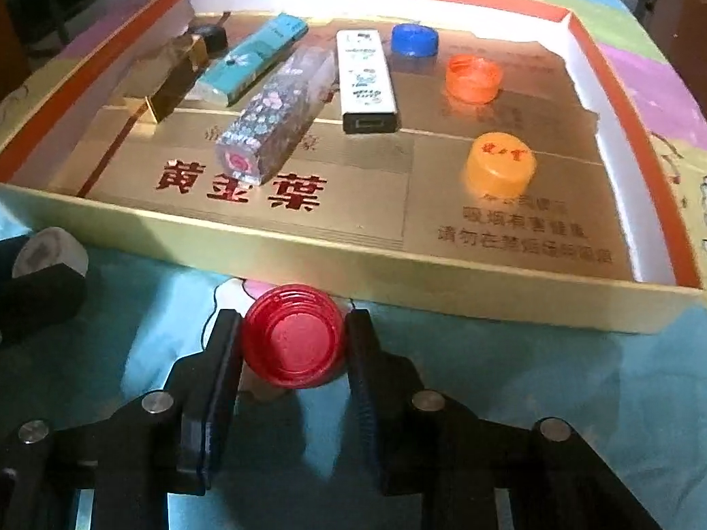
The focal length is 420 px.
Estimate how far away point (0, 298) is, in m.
0.099
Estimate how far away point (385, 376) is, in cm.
8.9
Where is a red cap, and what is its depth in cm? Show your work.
Pixel: (295, 325)
Edge pixels: (293, 284), (293, 388)
Size in pixels = 388 - 284 = 104 px
Actual size ~ 3.1 cm
Depth = focal length * actual size / size in pixels = 420 * 3.1 / 104 = 12.5 cm
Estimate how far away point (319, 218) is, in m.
0.165
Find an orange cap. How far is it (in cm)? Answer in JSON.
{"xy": [499, 166], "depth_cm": 15.7}
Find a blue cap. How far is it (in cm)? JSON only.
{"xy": [412, 40], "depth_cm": 23.2}
